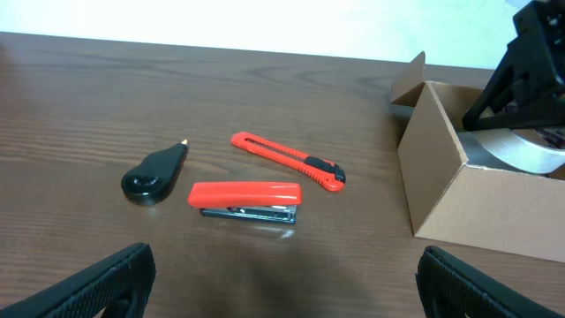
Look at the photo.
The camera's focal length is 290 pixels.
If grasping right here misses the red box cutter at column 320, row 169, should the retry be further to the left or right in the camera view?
right
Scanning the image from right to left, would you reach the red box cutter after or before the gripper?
before
